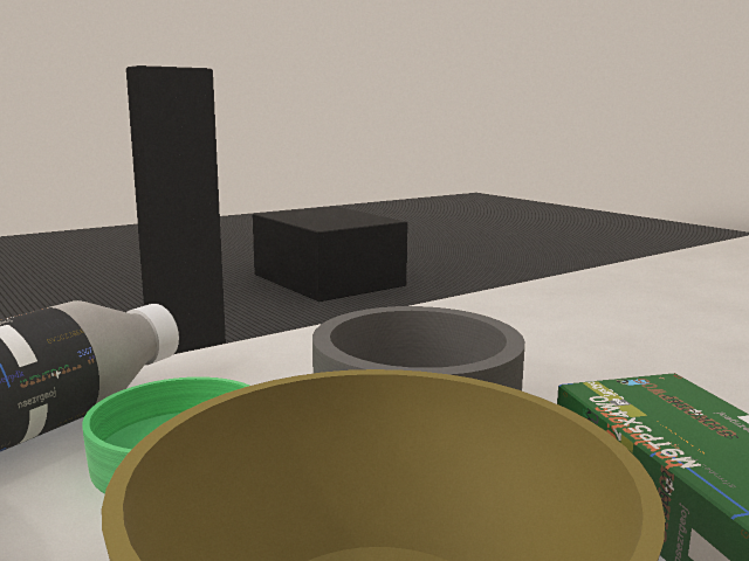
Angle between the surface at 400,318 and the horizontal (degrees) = 90
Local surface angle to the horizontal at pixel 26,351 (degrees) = 47
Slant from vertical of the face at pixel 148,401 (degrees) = 2
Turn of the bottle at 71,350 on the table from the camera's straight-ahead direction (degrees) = 32
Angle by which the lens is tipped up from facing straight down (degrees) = 76
